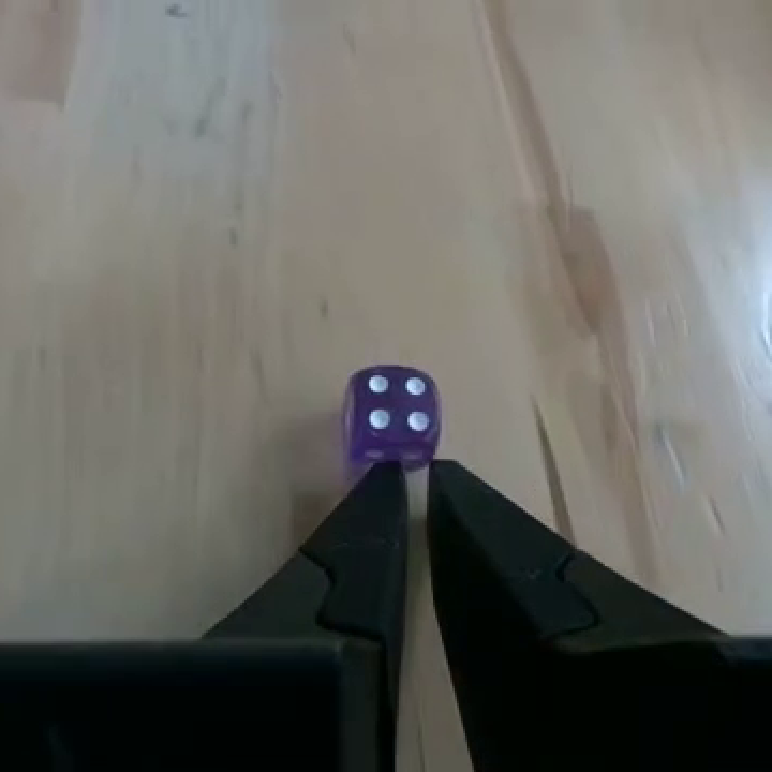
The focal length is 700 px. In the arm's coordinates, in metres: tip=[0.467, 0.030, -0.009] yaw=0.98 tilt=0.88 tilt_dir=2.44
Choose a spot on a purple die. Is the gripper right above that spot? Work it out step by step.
Purple die: at (391, 393)
Where the gripper would land: (424, 506)
Gap right in the picture ≈ -0.008 m
Gap up in the picture ≈ 0.013 m
Picture right, in the arm's axes = (cos(yaw), sin(yaw)) = (cos(0.98), sin(0.98)) = (0.557, 0.830)
Picture up, in the arm's axes = (-sin(yaw), cos(yaw)) = (-0.830, 0.557)
Move = gap right × picture right + gap up × picture up = -0.008 × (0.557, 0.830) + 0.013 × (-0.830, 0.557) = (-0.015, 0.001) m
Goal = tip + move = (0.467, 0.030) + (-0.015, 0.001) = (0.452, 0.031) m
Length of the move = √((-0.015)² + 0.001²) = 0.015 m
Lined up (within 0.02 m)? 0.015 < 0.02, so yes
